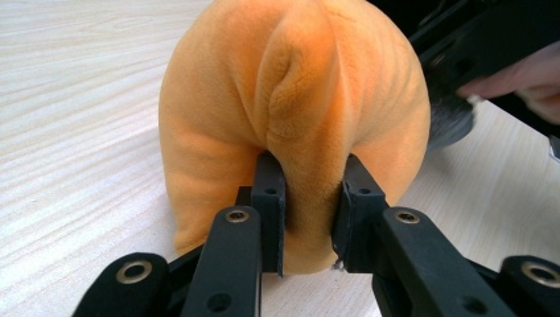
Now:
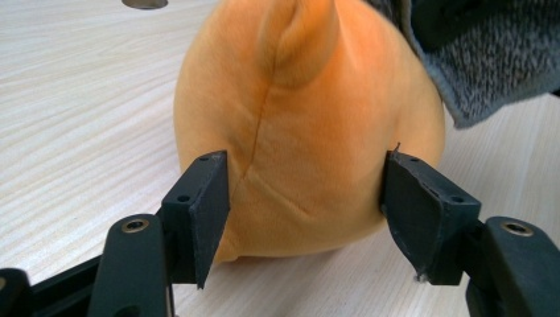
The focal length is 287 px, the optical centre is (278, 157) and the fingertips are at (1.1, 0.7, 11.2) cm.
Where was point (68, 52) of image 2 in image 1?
[47, 23]
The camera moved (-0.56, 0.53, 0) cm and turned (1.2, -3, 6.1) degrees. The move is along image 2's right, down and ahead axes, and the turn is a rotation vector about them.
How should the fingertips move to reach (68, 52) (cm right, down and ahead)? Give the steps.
Match in image 1: (47, 23)
Lens distortion: small
Without the rotation = (47, 23) rotated by (-1.2, 3, -6.1) degrees = (61, 59)
Disparity in x = 61 - 68 = -7 px, too small to triangulate
Estimated depth ~ 23.8 cm
Right of the camera ~ -17.7 cm
Down from the camera ~ -8.9 cm
Offset = (right, down, depth) - fingertips = (-17.7, -8.9, 23.8) - (1.1, 0.7, 11.2) = (-18.8, -9.6, 12.6) cm
Would closing now pinch that exact spot? no
